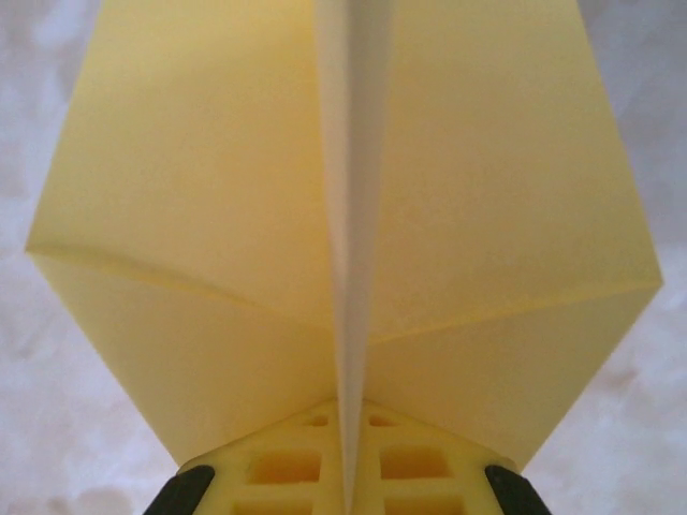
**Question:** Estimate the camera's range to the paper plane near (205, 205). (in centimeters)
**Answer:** About 8.2 centimeters

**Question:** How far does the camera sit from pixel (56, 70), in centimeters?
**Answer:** About 16.2 centimeters

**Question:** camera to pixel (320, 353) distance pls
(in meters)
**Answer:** About 0.088 meters

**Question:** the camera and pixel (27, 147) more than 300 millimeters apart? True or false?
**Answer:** False

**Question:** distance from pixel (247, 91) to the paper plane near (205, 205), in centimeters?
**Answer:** About 2.3 centimeters

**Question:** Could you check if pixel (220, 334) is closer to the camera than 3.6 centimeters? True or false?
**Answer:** False

